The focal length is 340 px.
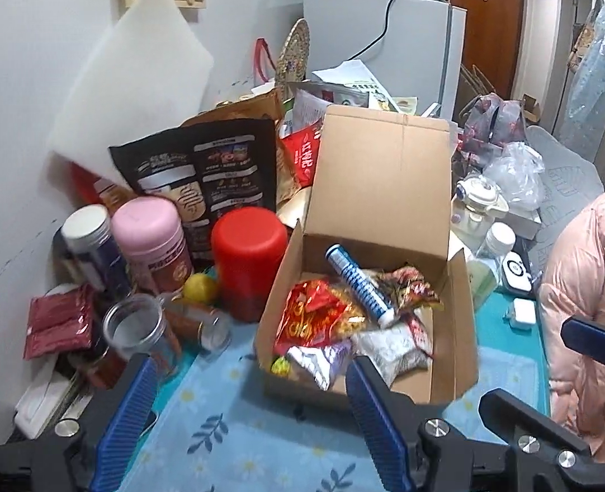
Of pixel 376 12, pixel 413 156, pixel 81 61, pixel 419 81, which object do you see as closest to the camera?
pixel 81 61

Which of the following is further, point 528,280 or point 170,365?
point 528,280

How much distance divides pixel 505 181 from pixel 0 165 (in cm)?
88.9

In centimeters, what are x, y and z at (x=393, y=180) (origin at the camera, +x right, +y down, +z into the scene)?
(15.0, -10.6, 54.1)

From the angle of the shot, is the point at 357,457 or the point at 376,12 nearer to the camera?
the point at 357,457

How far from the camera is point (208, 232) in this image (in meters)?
0.536

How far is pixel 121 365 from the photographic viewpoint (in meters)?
0.400

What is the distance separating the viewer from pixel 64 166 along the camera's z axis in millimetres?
391

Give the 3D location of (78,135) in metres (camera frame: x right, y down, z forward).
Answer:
(-0.296, -0.158, 0.376)

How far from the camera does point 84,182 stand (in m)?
0.416

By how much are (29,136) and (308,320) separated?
45.3 cm

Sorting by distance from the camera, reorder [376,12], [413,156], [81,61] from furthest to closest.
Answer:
1. [376,12]
2. [413,156]
3. [81,61]

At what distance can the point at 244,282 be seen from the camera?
44.6cm

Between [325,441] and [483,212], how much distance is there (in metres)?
0.462

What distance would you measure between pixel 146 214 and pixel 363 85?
620 millimetres

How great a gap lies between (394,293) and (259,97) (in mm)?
336

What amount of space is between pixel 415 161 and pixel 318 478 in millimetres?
492

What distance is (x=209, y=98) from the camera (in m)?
0.719

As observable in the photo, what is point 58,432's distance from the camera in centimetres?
6.1

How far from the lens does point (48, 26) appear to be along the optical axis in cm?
28.5

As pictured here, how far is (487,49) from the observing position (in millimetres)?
3002

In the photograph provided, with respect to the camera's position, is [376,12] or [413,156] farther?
[376,12]

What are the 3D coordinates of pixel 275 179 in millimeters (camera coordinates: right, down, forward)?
(-40, -104, 531)
